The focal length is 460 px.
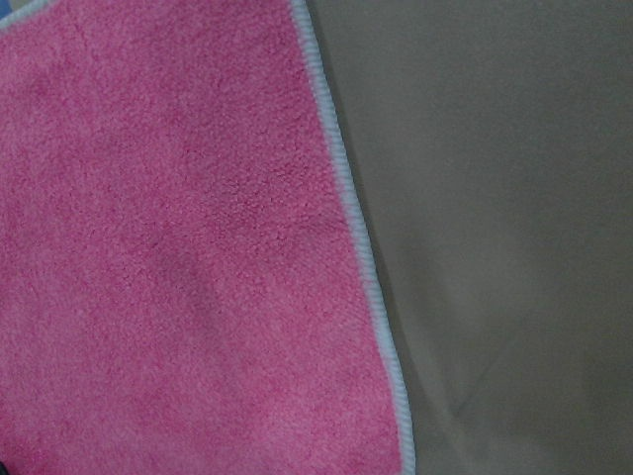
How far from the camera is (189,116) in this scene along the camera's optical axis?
0.625 feet

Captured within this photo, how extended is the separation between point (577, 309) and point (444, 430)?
66mm

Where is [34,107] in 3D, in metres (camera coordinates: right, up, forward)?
(-0.137, 0.062, 0.221)

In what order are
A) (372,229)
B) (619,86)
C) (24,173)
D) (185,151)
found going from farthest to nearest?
(24,173)
(185,151)
(372,229)
(619,86)

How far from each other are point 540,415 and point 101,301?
197 mm

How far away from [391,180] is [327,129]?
31mm

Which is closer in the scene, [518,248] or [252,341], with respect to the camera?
[518,248]

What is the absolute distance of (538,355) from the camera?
0.157m

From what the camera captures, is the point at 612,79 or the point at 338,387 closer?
the point at 612,79

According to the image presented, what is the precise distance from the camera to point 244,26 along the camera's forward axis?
0.579 ft

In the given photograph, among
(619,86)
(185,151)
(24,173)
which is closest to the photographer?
(619,86)

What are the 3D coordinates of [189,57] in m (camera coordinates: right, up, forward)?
(-0.052, 0.073, 0.187)

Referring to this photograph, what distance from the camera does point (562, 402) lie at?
15.7cm

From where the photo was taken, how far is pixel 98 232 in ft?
0.708

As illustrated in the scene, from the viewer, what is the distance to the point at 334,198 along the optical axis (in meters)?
0.173

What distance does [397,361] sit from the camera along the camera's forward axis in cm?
17.4

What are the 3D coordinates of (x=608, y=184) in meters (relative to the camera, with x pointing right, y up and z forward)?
(0.091, 0.016, 0.142)

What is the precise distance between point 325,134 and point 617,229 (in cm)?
10.2

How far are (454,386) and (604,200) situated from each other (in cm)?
8.2

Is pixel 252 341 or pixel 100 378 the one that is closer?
pixel 252 341

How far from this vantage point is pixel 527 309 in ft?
0.512

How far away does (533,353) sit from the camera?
6.21 inches

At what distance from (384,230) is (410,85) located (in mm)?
52
